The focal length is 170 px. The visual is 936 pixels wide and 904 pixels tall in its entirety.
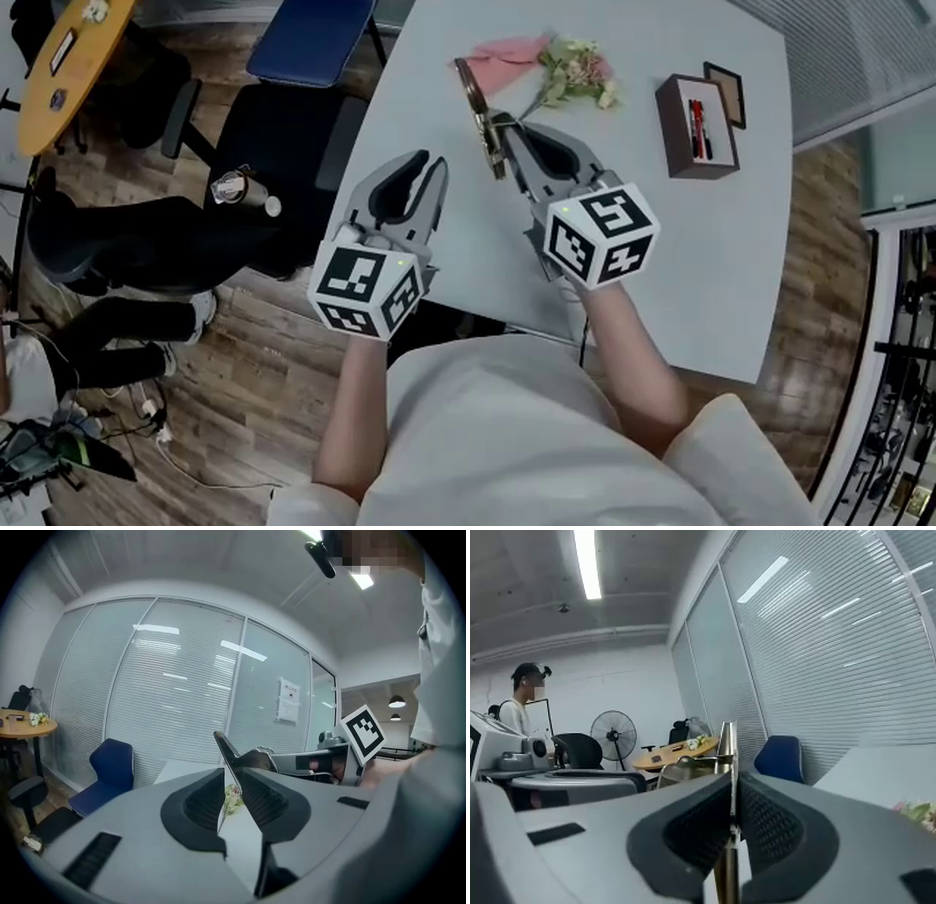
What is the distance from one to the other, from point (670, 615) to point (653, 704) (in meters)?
1.657

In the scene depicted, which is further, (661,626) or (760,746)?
(661,626)

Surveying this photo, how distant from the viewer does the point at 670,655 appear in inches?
135.55

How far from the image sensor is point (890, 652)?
403mm

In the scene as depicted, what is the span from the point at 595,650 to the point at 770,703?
11.336 ft

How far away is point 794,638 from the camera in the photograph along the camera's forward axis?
0.823 metres

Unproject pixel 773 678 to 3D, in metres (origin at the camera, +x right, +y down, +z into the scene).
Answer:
(0.460, -0.249, 1.068)

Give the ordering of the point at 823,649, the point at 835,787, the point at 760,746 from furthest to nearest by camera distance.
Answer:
the point at 760,746, the point at 823,649, the point at 835,787

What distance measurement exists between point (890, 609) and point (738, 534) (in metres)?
1.264

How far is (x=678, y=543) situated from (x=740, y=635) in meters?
2.205

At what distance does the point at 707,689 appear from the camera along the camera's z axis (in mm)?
2135

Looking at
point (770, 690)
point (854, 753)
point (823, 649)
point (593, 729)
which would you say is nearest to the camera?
point (854, 753)

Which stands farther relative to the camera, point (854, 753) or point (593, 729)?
point (593, 729)

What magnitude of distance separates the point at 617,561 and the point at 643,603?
106.6cm

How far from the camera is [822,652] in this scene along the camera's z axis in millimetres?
692

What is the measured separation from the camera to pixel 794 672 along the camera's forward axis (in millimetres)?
895

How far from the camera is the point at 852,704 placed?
622 millimetres

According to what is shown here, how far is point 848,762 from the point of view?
561 mm

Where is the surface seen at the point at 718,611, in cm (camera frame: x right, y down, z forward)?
(11.4, -99.1, 146.8)

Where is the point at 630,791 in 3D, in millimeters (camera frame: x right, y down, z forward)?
(-51, 52, 120)

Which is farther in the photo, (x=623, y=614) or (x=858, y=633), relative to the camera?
(x=623, y=614)

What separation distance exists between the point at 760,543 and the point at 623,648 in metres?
3.152

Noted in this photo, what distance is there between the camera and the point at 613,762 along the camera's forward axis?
3.041 metres
